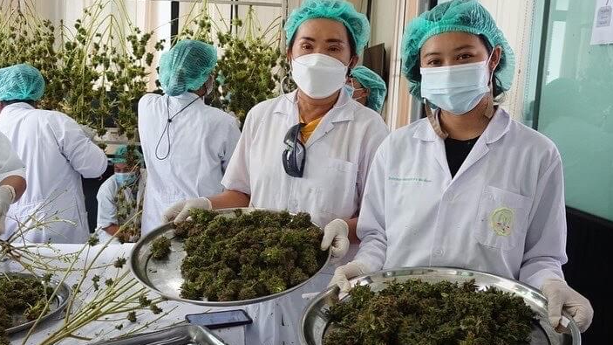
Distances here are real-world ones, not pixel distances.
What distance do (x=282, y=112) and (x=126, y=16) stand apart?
1236 millimetres

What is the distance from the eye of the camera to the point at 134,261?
1320 mm

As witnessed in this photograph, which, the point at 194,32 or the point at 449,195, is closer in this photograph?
the point at 449,195

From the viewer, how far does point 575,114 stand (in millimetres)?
2139

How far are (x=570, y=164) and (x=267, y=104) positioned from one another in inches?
51.5

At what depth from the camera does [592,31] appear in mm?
2042

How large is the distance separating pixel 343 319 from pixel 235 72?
195 cm

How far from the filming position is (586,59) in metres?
2.08

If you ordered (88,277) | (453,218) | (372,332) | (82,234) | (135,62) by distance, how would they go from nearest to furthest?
(372,332) → (453,218) → (88,277) → (135,62) → (82,234)

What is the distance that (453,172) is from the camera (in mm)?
1450

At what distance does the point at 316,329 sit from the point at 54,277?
91 cm

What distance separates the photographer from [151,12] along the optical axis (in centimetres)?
572

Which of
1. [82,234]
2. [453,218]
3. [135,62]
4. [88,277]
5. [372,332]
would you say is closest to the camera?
[372,332]

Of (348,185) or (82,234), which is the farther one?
(82,234)

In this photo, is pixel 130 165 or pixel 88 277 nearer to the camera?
pixel 88 277

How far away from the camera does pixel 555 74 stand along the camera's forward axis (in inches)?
89.4

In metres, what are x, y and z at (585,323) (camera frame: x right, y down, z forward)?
(0.59, 0.32, 1.08)

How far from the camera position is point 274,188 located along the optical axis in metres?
1.80

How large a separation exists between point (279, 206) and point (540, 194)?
844 mm

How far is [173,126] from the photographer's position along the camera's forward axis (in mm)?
2807

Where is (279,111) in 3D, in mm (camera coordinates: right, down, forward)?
(-100, -226, 1895)

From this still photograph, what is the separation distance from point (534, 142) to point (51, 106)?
9.54 ft

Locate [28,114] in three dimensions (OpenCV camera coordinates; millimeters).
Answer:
(-1638, -339, 3011)
